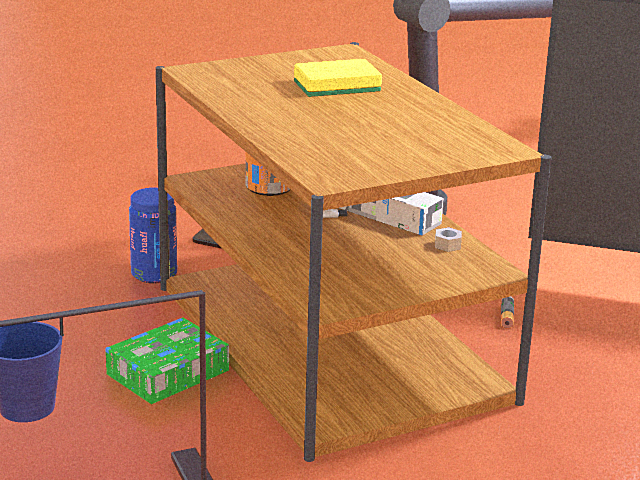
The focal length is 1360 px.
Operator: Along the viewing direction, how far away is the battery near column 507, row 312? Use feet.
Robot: Roughly 6.2 feet
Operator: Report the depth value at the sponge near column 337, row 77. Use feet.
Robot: Roughly 5.7 feet
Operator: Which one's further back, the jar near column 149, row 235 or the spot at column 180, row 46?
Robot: The spot at column 180, row 46
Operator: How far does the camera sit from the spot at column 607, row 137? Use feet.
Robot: Roughly 6.2 feet
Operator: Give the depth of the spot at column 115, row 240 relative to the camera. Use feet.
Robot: Roughly 6.9 feet
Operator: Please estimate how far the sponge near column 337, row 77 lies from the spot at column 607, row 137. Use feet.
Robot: Roughly 1.3 feet
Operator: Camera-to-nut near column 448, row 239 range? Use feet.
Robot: Roughly 5.5 feet
